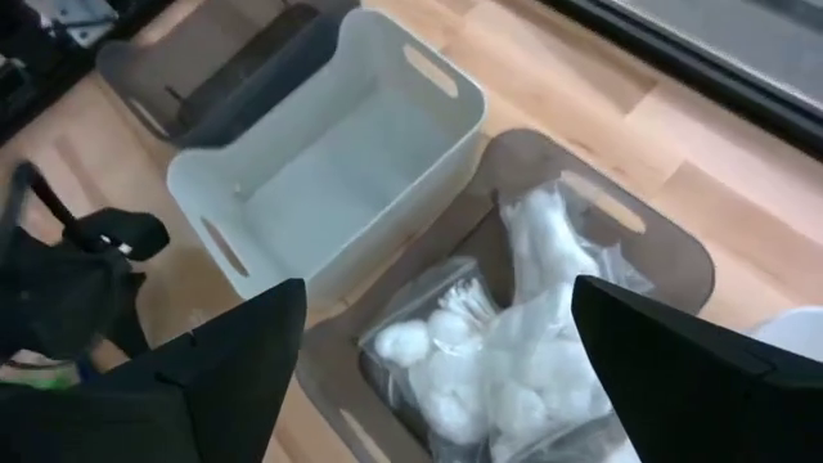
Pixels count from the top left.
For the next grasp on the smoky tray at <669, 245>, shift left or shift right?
Right
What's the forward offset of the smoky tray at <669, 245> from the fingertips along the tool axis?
106 mm
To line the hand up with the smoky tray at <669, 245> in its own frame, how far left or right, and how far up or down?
Right: 126 mm, down: 28 mm
